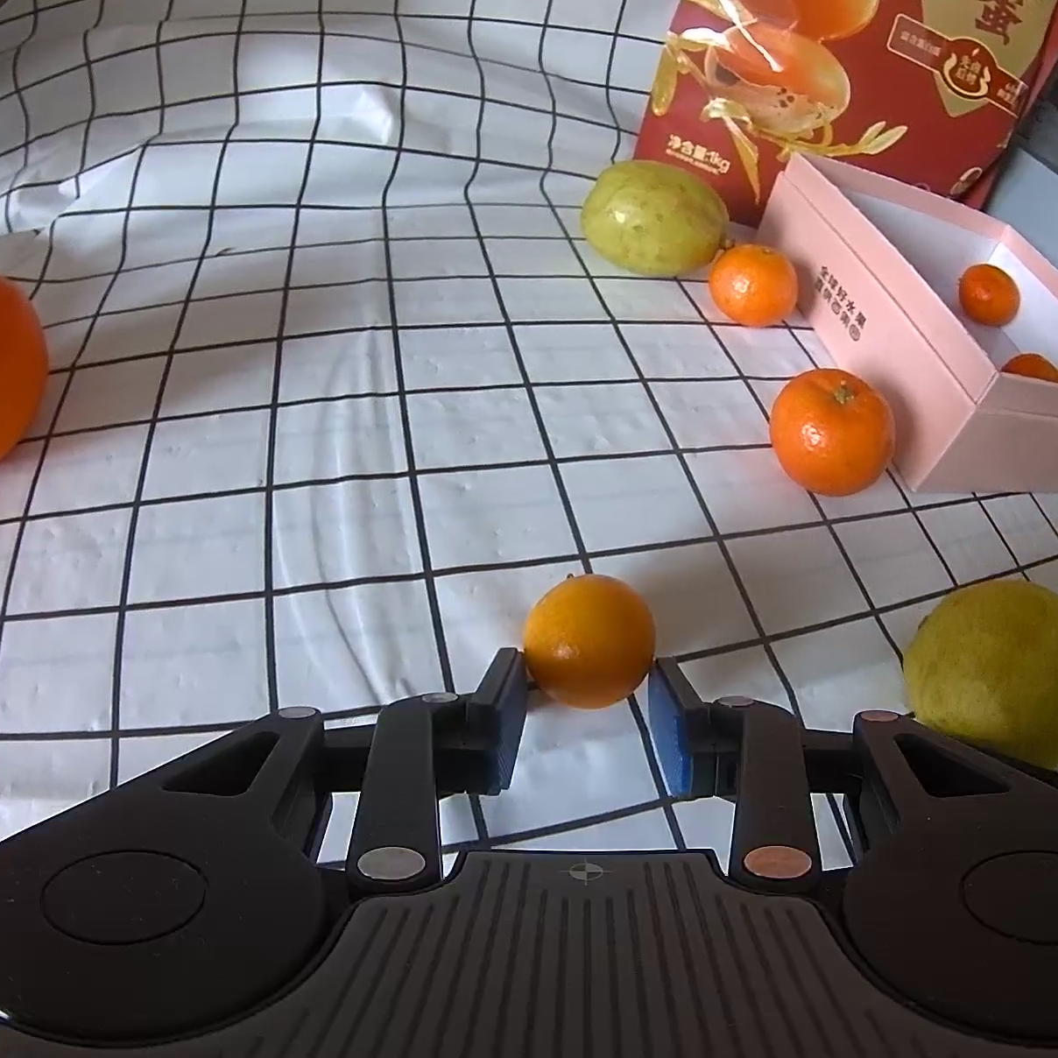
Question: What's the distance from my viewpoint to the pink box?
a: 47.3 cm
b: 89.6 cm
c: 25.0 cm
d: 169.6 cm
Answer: c

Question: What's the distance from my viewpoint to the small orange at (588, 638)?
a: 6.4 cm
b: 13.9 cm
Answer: b

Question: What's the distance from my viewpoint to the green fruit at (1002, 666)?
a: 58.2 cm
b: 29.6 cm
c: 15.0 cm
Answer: c

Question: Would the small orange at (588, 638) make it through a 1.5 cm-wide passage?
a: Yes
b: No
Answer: b

